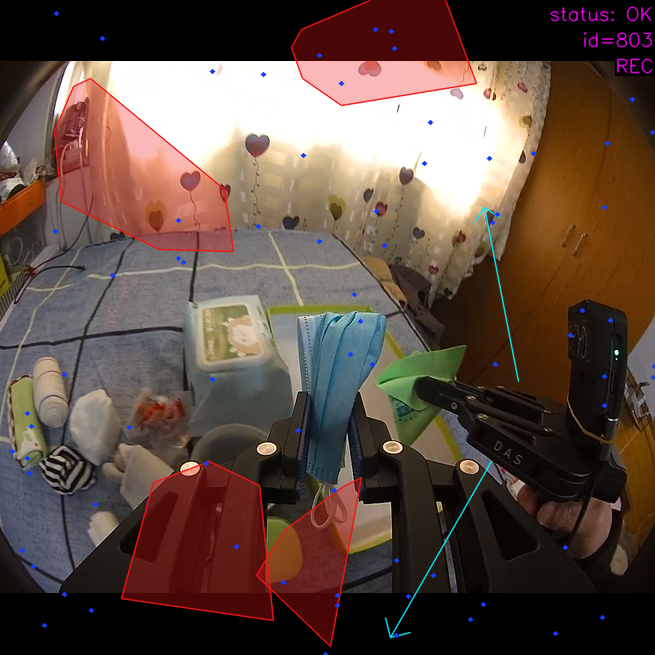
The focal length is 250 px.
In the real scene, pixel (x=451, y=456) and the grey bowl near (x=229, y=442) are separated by 224 millimeters, point to point.
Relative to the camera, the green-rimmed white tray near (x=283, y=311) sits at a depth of 319 millimeters.
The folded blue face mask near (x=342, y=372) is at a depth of 107 millimeters.
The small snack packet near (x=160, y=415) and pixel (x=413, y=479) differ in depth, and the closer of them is pixel (x=413, y=479).
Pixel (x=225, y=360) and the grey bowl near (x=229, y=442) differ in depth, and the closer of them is the grey bowl near (x=229, y=442).
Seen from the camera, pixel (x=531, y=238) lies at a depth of 636 millimeters.
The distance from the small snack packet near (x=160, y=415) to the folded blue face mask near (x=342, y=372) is 179 millimeters.
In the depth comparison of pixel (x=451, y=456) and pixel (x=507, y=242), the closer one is pixel (x=451, y=456).
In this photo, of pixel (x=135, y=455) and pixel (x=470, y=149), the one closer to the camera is pixel (x=135, y=455).
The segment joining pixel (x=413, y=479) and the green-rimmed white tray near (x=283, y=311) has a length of 279 millimeters.
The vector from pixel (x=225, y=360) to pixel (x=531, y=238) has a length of 1017 millimeters.
